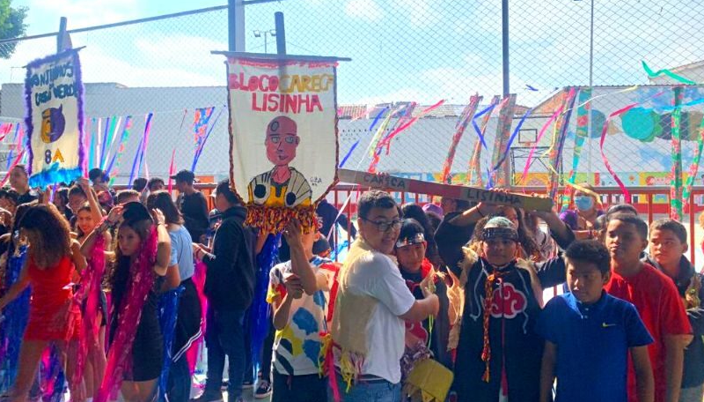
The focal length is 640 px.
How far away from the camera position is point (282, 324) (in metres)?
3.31

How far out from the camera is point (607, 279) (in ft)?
9.88

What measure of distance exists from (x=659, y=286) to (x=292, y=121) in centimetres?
193

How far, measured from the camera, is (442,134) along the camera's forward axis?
10893mm

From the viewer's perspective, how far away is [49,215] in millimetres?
4248

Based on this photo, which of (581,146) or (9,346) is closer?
(9,346)

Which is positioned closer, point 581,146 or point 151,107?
point 581,146

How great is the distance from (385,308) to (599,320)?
0.97 meters

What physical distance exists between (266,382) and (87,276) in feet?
5.15

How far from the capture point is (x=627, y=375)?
3006 mm

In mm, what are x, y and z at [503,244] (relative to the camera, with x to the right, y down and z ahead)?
(772, 222, 3274)

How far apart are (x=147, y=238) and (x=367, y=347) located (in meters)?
1.81

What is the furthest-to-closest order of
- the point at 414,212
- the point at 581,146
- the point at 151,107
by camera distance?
the point at 151,107 > the point at 581,146 > the point at 414,212

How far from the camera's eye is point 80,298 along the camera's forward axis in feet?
14.3

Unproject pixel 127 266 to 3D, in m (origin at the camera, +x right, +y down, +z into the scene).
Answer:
(-1.41, 0.41, 4.05)

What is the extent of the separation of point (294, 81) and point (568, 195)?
2.92 m

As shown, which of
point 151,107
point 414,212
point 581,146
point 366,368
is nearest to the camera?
point 366,368

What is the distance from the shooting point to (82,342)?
4.33m

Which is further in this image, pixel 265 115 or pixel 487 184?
pixel 487 184

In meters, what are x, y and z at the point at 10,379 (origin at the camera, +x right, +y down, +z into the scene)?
(-2.52, 1.32, 4.75)

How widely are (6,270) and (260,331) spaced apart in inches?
75.1

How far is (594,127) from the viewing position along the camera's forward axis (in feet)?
19.6

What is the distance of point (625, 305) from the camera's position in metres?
2.88
